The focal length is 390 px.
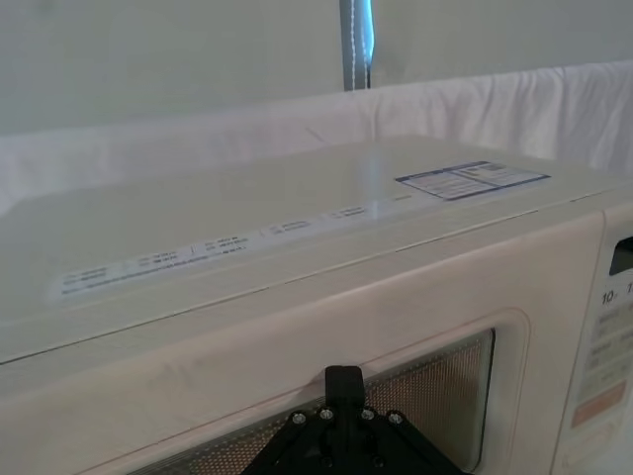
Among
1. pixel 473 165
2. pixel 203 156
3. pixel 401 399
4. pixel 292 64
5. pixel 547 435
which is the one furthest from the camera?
pixel 292 64

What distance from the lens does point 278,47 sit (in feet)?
2.317

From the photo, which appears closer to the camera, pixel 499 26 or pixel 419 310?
pixel 419 310

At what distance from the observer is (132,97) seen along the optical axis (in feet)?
2.138

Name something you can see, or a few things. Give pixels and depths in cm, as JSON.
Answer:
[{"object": "door", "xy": [228, 371], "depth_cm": 16.1}]

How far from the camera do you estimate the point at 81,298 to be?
0.179 metres

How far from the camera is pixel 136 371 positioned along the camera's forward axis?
0.493ft

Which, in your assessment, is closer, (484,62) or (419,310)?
(419,310)

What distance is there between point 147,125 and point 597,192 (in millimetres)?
436

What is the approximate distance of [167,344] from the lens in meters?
0.154

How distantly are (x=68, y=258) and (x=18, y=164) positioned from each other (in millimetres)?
272

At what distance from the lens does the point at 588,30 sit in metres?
0.930

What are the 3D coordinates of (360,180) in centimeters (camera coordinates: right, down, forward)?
(3.3, -4.7, 31.7)

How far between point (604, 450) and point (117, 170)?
0.545 metres

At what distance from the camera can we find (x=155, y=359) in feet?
0.496

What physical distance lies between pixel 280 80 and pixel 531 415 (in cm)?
66.0

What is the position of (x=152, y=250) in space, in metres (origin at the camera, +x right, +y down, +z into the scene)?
(-0.093, 0.007, 0.218)

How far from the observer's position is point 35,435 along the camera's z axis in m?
0.144
